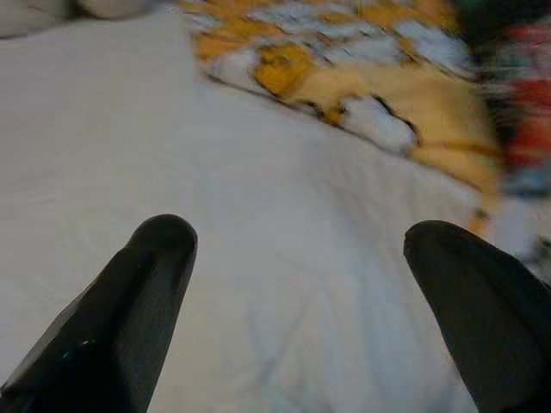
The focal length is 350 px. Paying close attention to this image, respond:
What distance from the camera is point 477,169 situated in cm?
32.0

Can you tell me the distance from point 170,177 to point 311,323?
0.760 feet

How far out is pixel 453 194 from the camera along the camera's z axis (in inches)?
12.58

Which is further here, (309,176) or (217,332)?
(309,176)

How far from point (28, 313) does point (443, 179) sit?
1.247 ft

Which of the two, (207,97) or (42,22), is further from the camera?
(42,22)

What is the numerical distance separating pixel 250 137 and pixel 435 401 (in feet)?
1.094

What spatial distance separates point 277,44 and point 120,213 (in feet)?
1.482

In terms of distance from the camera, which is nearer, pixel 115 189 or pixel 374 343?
pixel 374 343

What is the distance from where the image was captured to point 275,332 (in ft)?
0.849

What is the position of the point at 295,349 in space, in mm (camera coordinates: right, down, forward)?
(12, 102, 251)

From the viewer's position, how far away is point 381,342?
0.819ft

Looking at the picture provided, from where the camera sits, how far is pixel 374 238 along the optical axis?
1.002ft

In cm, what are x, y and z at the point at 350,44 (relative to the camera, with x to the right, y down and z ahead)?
(12.9, -29.2, 62.5)

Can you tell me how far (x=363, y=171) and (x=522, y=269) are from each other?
0.305 m

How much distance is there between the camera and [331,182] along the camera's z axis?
36.4 cm

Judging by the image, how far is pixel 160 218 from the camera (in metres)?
0.096

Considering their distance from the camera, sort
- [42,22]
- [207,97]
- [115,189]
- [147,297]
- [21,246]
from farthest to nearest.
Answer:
[42,22], [207,97], [115,189], [21,246], [147,297]

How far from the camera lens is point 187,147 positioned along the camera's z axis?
439mm

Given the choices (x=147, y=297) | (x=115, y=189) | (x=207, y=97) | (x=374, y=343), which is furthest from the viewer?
(x=207, y=97)

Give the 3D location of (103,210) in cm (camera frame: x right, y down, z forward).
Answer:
(-18.1, 0.3, 36.3)

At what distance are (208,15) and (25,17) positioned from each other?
45.7 cm

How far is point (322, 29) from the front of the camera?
700 millimetres
